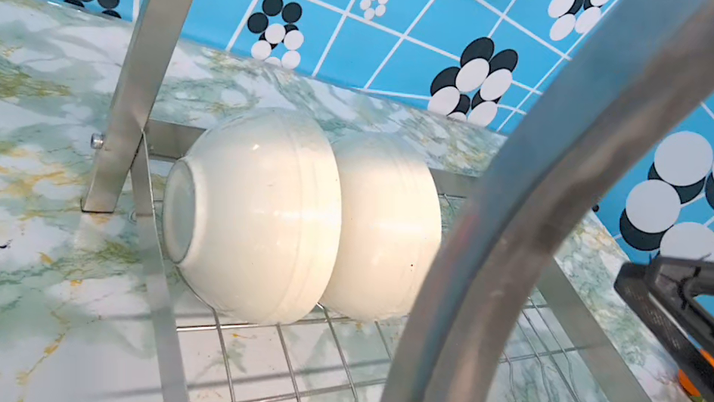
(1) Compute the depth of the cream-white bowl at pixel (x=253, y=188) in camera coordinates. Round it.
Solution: Around 25 centimetres
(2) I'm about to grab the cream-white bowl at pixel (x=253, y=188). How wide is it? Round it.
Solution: Around 10 centimetres
